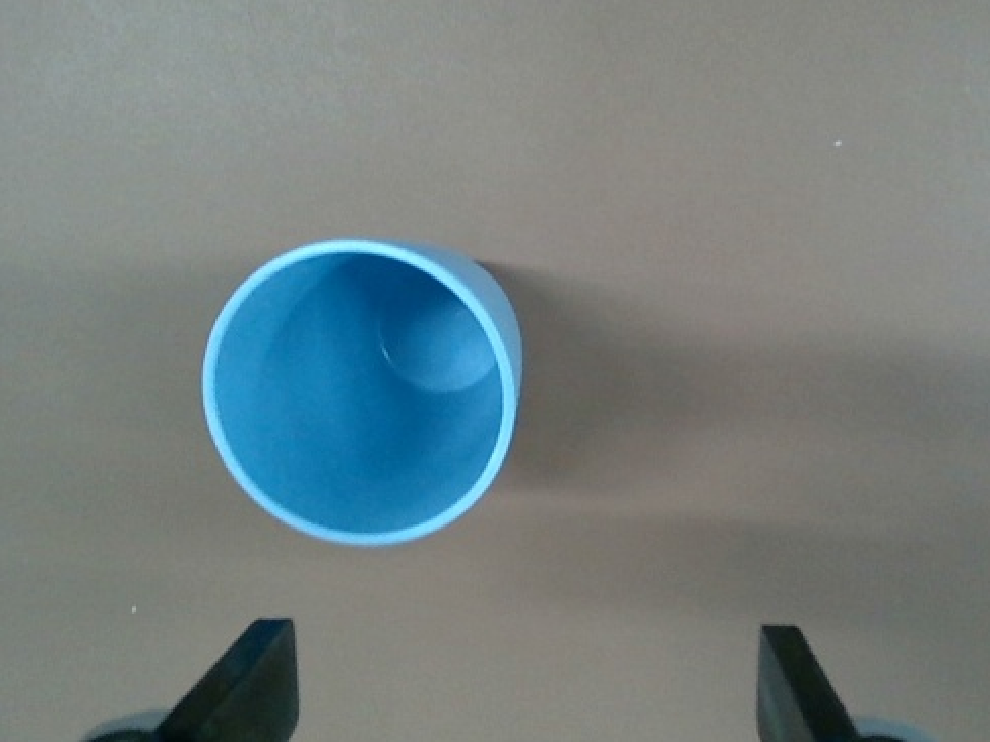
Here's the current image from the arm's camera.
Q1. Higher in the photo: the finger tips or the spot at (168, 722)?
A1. the finger tips

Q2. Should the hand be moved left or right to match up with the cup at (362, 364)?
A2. left

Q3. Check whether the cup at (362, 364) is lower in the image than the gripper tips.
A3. no

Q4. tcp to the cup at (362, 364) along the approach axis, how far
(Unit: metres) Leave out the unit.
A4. 0.126

